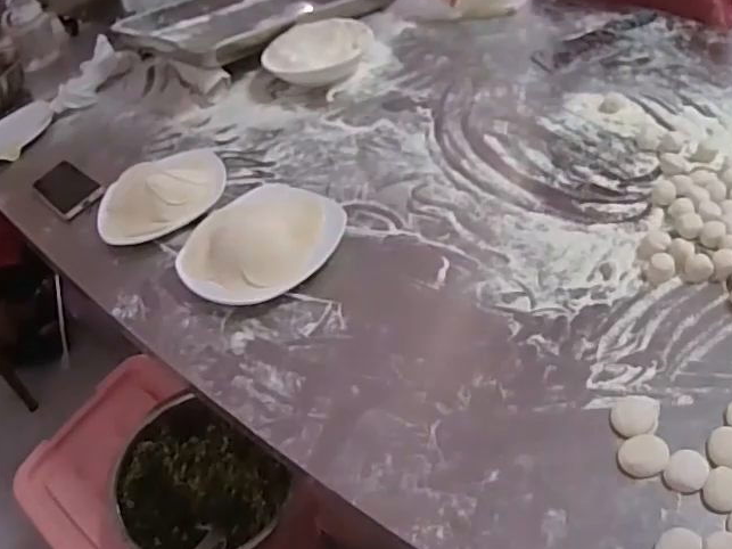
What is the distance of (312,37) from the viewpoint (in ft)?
3.419

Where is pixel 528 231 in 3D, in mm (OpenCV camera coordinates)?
(169, -46, 712)

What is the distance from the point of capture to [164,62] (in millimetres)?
1225

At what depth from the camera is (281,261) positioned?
2.405 ft

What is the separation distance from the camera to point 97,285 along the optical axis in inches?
31.64

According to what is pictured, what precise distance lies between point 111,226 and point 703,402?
707mm

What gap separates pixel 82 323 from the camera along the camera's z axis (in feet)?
4.887

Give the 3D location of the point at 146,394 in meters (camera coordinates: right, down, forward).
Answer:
(-0.348, 0.177, 1.039)

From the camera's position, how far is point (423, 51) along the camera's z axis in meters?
1.069

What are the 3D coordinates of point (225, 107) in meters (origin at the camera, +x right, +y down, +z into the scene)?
(-0.221, -0.253, 1.035)

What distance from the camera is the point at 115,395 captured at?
1.051m

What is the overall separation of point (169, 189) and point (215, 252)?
0.445ft

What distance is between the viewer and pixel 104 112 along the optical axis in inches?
44.01

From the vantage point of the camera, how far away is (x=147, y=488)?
0.873 metres
